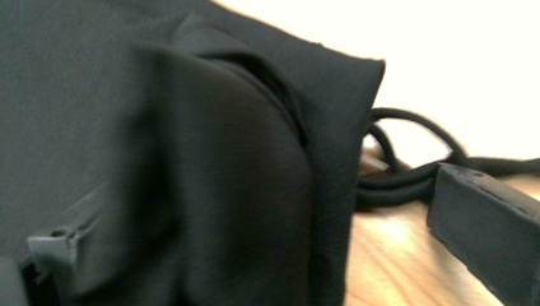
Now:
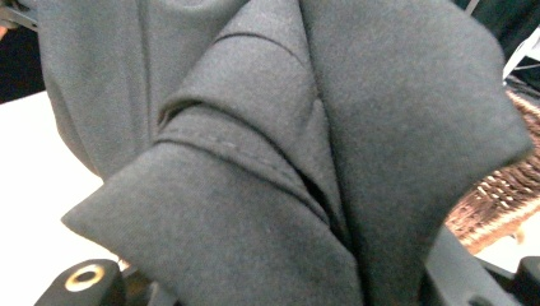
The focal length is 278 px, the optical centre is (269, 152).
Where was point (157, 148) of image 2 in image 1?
moved
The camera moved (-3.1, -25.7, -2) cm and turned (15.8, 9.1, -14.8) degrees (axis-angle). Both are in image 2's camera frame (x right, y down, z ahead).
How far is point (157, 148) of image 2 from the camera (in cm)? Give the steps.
Same point in image 1: it moved, so can't triangulate
Estimated depth ≈ 5.7 cm
